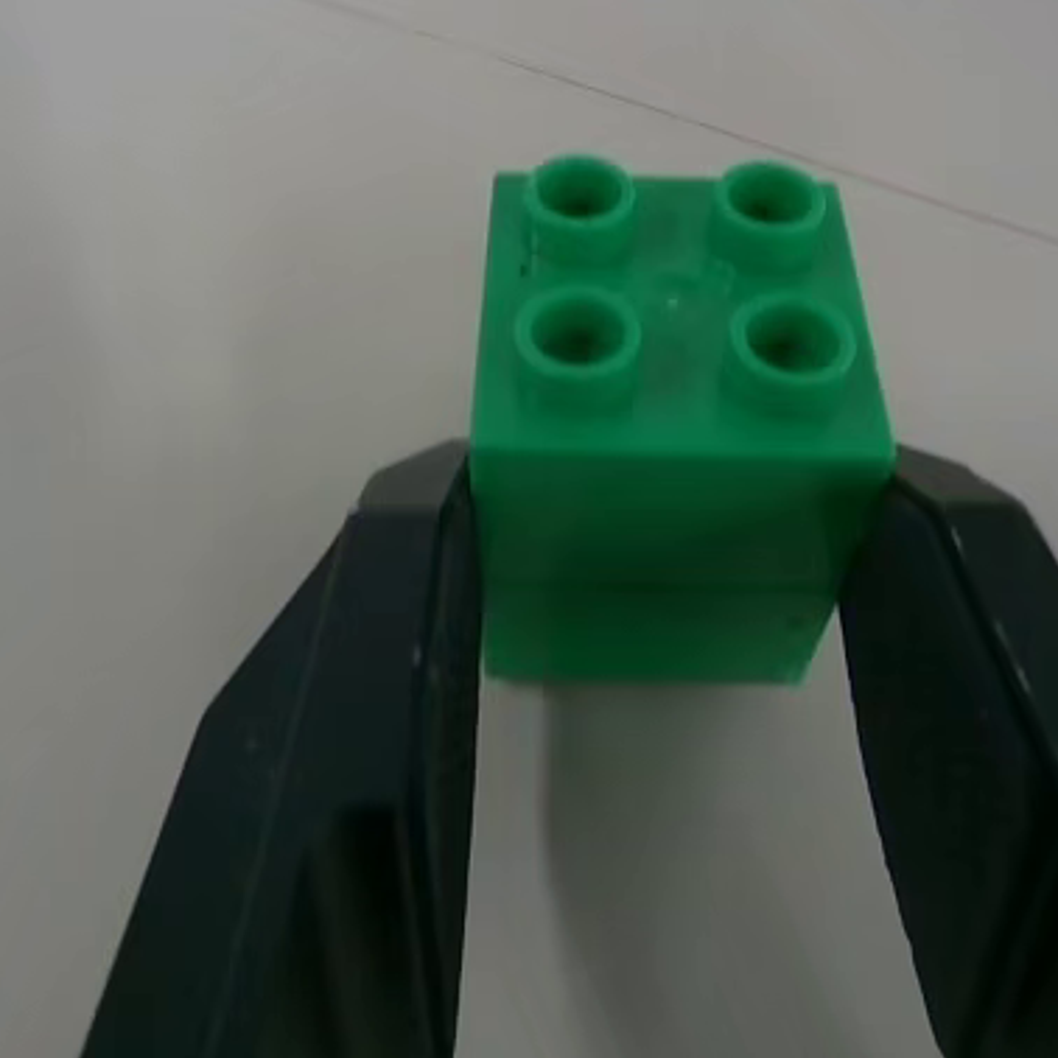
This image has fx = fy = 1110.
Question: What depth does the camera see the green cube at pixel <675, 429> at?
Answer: I'd estimate 0.081 m.

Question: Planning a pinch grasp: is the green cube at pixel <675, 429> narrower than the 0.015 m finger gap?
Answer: No

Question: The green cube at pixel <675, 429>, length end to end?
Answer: I'd guess 0.044 m.

